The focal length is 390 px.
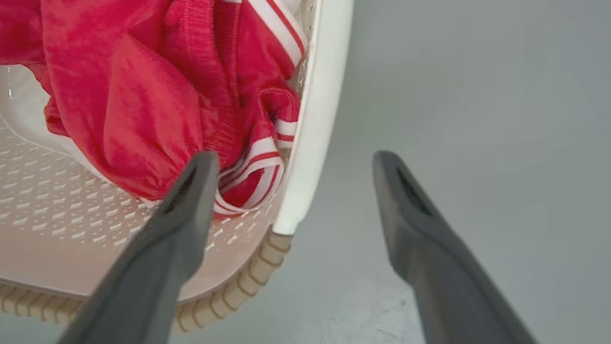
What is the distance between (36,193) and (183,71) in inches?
5.27

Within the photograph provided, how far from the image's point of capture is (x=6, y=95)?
309 millimetres

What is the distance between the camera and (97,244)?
21.9 cm

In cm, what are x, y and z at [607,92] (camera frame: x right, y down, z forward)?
(21.6, -5.6, 28.1)

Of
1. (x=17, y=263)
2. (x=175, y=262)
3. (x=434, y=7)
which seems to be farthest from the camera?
(x=434, y=7)

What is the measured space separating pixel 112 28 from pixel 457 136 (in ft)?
0.832

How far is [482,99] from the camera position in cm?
28.9

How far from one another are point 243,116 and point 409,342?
23.9 centimetres

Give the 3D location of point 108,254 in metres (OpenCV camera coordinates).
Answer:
(-0.107, 0.044, 0.211)

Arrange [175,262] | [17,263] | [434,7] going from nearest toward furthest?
[175,262] < [17,263] < [434,7]

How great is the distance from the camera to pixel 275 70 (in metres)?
0.249

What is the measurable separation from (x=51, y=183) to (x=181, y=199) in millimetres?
226

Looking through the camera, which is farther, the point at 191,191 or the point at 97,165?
the point at 97,165

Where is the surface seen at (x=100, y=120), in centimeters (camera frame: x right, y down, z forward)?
(-13.2, -3.3, 24.4)

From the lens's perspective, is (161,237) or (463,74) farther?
(463,74)

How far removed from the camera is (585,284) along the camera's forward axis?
1.043 ft

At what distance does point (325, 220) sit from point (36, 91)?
260 millimetres

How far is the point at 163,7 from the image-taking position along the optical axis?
23.7 centimetres

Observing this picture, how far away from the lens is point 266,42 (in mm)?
247

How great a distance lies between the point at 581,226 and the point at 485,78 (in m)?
0.136

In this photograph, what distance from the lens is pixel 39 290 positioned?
17.4 centimetres

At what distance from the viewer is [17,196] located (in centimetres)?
24.9
